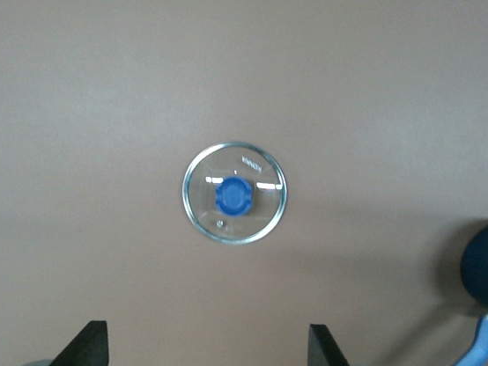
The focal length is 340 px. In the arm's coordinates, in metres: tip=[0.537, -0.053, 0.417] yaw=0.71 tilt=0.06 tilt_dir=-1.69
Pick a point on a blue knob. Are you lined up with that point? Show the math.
Blue knob: pixel (233, 198)
Going straight down, the gripper lands at: (235, 219)
Offset right in the picture ≈ 0.001 m
Offset up in the picture ≈ 0.043 m
Picture right, in the arm's axes = (cos(yaw), sin(yaw)) = (cos(0.71), sin(0.71)) = (0.758, 0.652)
Picture up, in the arm's axes = (-sin(yaw), cos(yaw)) = (-0.652, 0.758)
Move = offset right × picture right + offset up × picture up = 0.001 × (0.758, 0.652) + 0.043 × (-0.652, 0.758) = (-0.027, 0.033) m
Target = tip + move = (0.537, -0.053) + (-0.027, 0.033) = (0.510, -0.020) m
Distance to move = √((-0.027)² + 0.033²) = 0.043 m
Lined up (within 0.02 m)? 0.043 ≥ 0.02, so no
